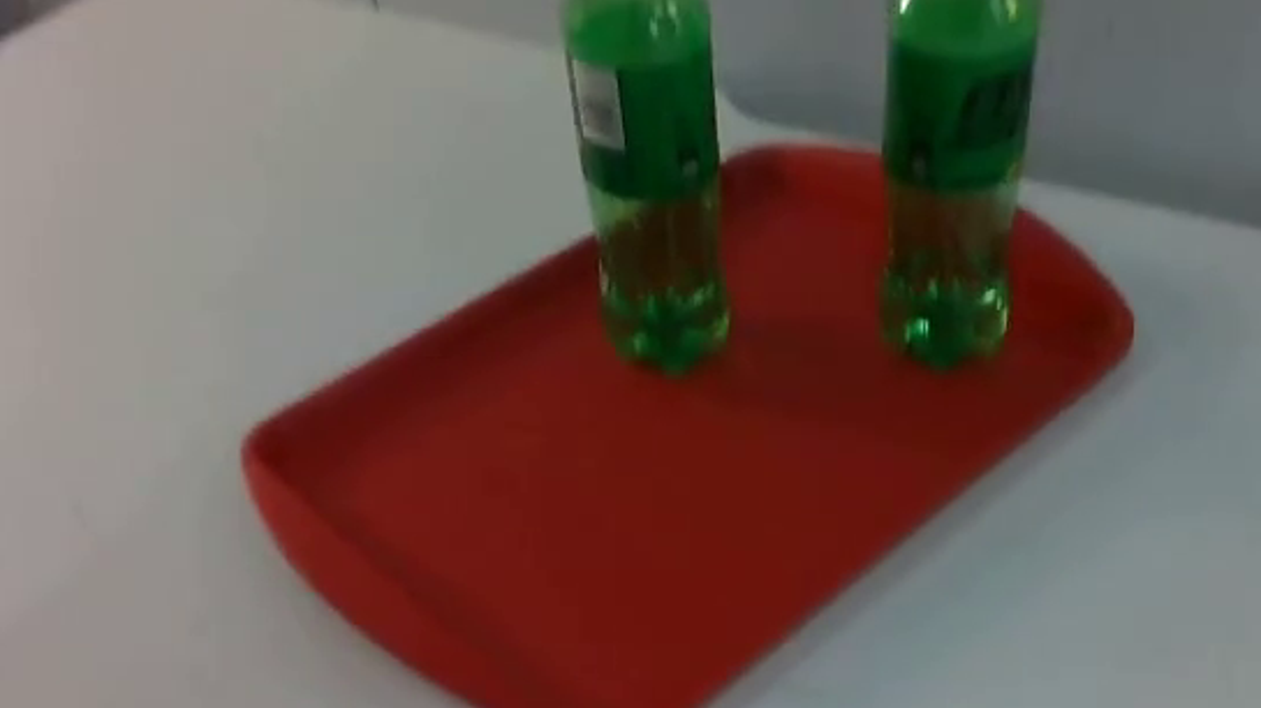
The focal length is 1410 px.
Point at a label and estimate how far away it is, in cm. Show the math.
Location: (646, 119)
Endpoints: (579, 134), (713, 122)
Span in the image = √((713 − 579)² + (134 − 122)²) = 135 px
Actual span ≈ 5.6 cm
Depth = focal length × actual span ÷ span in the image = 1410 × 5.6 ÷ 135 = 58.5 cm
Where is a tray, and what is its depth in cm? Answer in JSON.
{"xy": [579, 535], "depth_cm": 59.3}
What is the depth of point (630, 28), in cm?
55.4
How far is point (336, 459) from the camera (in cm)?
63.8
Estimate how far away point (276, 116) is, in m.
0.879
